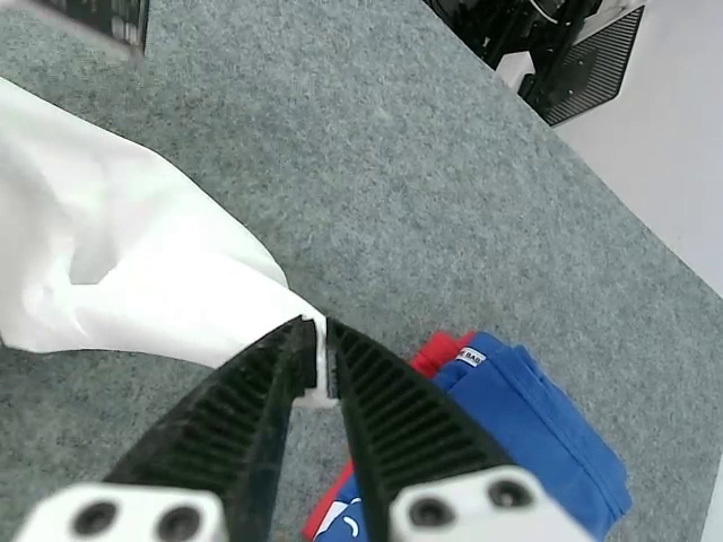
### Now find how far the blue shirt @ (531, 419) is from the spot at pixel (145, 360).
about 24.7 cm

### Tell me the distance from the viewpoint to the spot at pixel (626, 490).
about 36.6 cm

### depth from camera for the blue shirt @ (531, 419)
about 34.1 cm

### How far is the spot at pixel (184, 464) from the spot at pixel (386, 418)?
about 3.7 cm

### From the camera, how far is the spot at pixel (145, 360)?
about 29.7 cm

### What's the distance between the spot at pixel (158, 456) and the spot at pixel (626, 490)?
about 38.2 cm

